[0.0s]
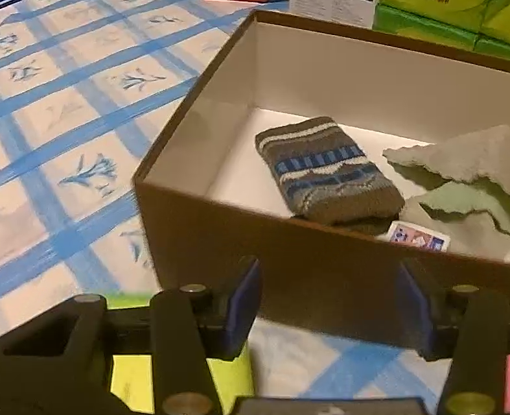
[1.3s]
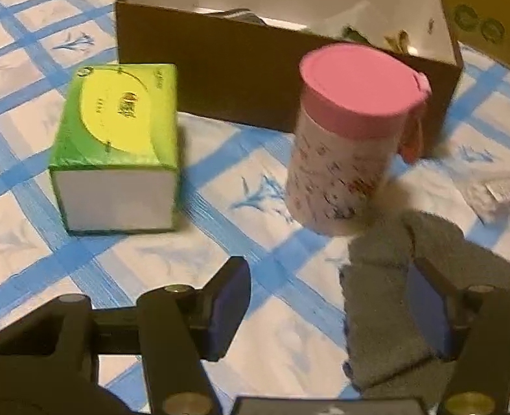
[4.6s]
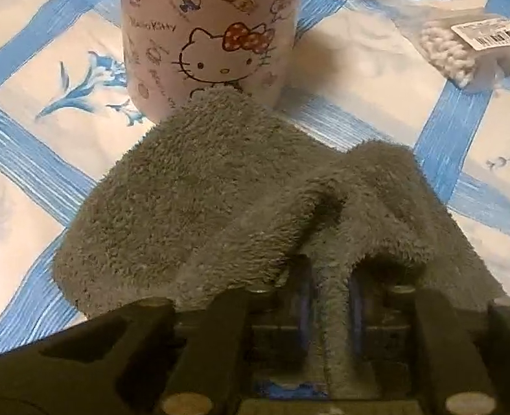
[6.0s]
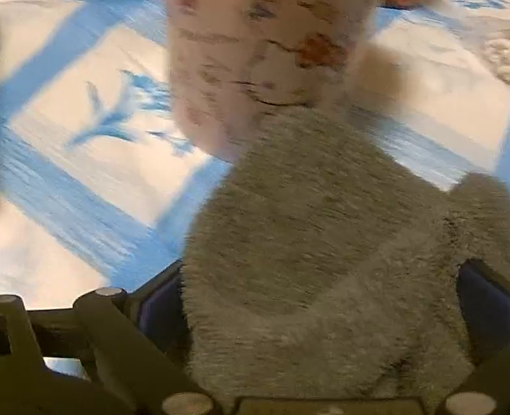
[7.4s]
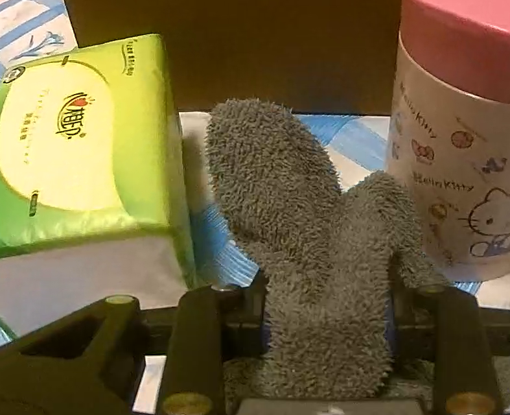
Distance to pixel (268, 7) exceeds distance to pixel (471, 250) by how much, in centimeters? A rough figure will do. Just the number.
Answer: 5
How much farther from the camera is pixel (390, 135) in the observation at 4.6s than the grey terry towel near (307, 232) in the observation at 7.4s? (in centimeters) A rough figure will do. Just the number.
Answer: 11
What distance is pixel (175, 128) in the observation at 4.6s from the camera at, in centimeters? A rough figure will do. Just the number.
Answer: 17
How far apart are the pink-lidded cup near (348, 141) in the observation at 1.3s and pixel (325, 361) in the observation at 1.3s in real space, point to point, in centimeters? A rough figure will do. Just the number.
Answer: 16
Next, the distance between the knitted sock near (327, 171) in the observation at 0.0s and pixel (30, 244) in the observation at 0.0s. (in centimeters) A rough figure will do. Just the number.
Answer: 27
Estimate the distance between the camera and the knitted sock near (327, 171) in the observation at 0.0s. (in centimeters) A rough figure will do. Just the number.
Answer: 42
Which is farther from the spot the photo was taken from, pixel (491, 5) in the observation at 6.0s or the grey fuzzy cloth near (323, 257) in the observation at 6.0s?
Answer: pixel (491, 5) in the observation at 6.0s
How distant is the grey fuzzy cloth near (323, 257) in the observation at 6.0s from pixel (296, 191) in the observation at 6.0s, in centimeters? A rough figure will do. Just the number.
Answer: 2
